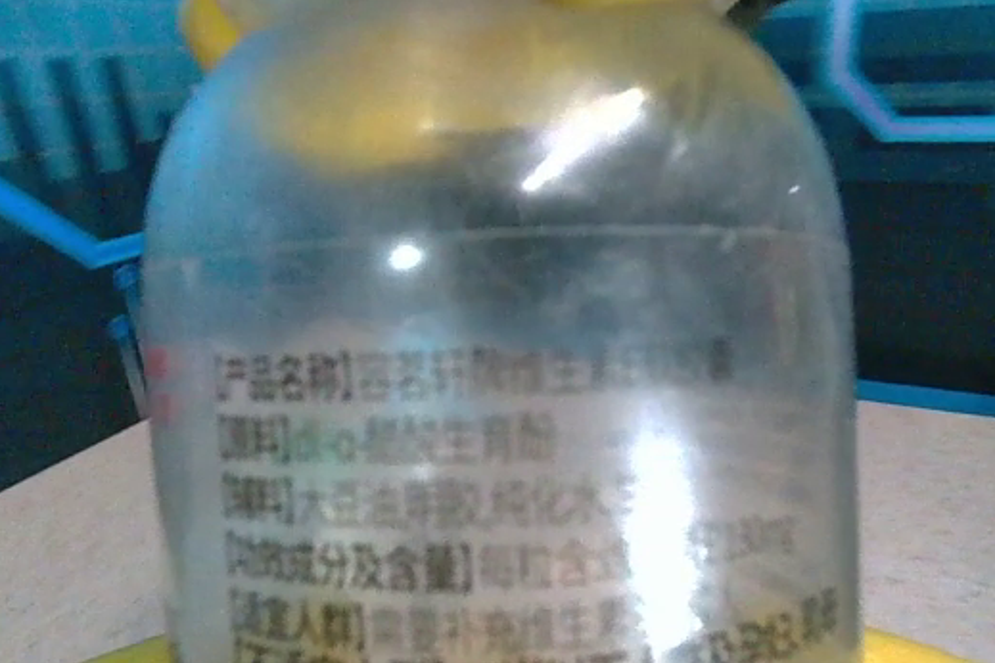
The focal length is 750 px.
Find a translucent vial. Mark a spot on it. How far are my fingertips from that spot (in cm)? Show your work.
Where the fingertips would meet: pixel (537, 640), depth ≈ 9.3 cm
Translucent vial: pixel (489, 445), depth ≈ 4.7 cm
Ahead = object depth - fingertip depth = 4.7 - 9.3 = -4.6 cm
Right of the fingertips ≈ -0.4 cm
Down from the fingertips ≈ -2.9 cm
Total distance = √(ahead² + right² + down²) = √((-4.6)² + (-0.4)² + (-2.9)²) = 5.5 cm
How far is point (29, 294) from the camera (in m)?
0.555
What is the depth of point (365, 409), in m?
0.048
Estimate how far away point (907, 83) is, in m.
0.564
